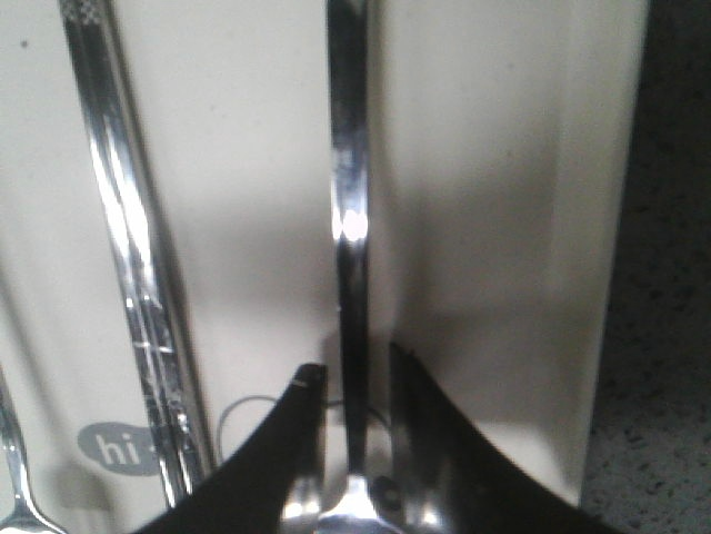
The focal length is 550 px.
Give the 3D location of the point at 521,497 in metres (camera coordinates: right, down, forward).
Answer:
(0.021, 0.030, 0.067)

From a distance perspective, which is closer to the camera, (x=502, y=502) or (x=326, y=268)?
(x=502, y=502)

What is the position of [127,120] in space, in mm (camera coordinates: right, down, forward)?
(-47, -28, 116)

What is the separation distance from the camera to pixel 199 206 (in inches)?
4.77

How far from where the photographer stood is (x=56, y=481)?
160mm

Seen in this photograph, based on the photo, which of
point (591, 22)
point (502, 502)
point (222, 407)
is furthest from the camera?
point (222, 407)

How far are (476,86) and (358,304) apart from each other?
0.164 ft

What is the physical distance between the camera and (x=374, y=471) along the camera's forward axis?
136mm

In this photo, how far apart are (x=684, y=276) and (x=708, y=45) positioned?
0.141 ft

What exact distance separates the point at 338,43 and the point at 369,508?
11.1cm

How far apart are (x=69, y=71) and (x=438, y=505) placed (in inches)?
4.32

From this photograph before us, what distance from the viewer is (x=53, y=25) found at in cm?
11.2

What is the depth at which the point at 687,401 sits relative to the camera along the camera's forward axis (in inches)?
4.66

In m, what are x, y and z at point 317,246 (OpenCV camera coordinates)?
(-0.008, -0.002, 0.119)

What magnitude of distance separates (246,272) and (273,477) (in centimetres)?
5.9

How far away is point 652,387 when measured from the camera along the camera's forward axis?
119mm

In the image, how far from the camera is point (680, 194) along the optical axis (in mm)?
103

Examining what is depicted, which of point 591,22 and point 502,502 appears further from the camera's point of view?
point 591,22

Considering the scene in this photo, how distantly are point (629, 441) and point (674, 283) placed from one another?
3.9 centimetres

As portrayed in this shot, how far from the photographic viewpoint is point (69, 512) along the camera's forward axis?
16.4 centimetres

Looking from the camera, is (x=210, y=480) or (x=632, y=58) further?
(x=632, y=58)

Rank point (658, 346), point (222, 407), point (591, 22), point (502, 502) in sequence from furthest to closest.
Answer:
point (222, 407), point (658, 346), point (591, 22), point (502, 502)

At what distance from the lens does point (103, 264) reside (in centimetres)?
13.1
